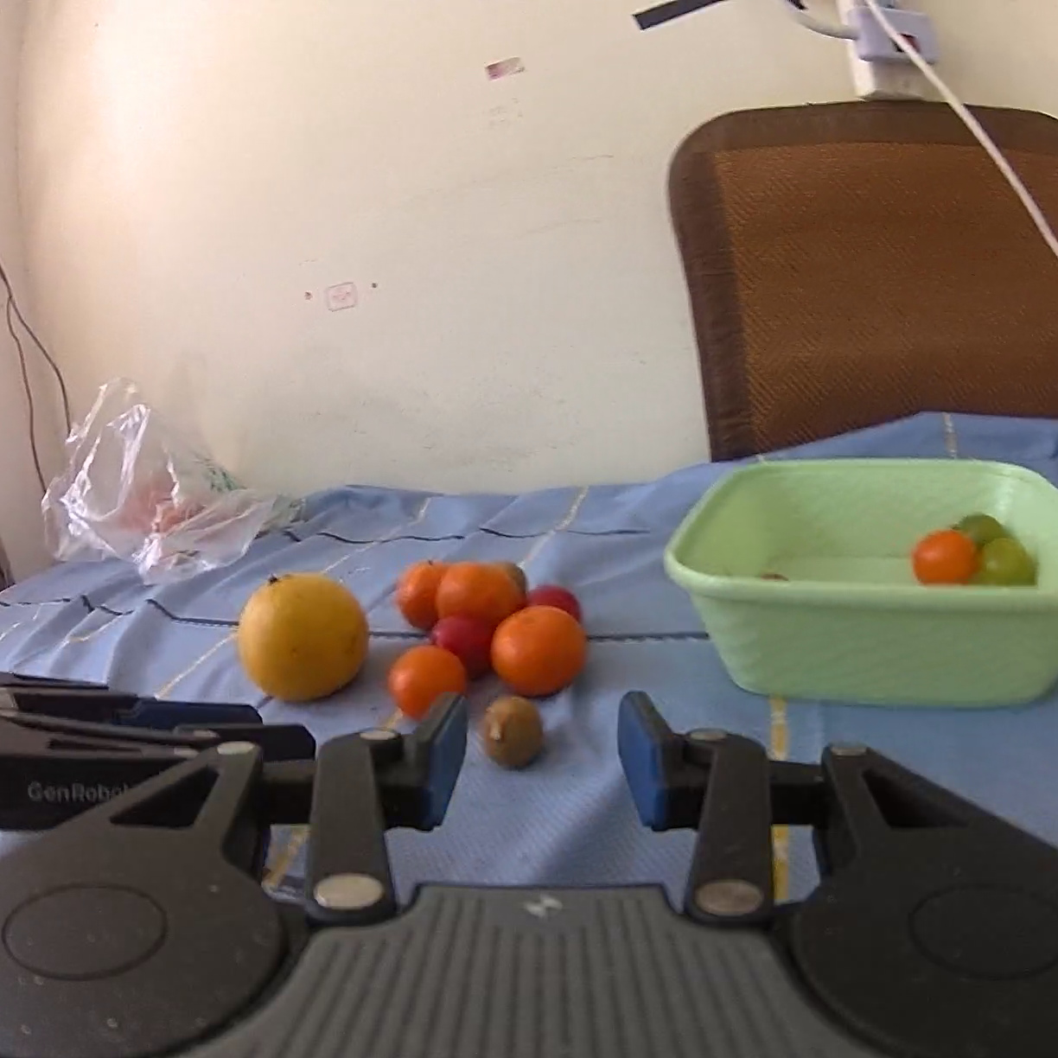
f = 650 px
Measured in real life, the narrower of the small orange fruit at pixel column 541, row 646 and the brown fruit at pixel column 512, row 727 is the brown fruit.
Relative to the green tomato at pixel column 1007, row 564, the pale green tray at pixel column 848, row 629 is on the left in the image.
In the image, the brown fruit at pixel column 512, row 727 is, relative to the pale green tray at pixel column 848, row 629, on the left.
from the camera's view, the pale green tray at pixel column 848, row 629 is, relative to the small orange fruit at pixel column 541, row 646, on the right.
